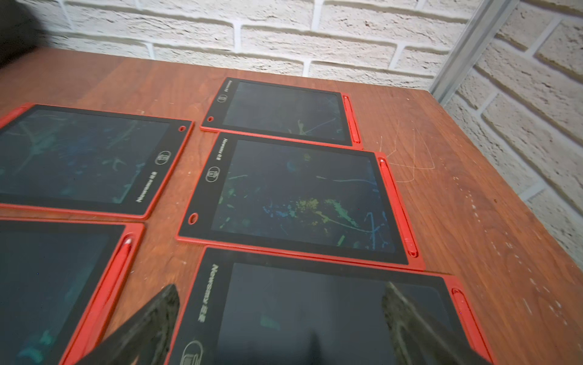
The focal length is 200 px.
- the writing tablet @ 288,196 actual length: 21.8 cm.
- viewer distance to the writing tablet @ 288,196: 20.9 cm.
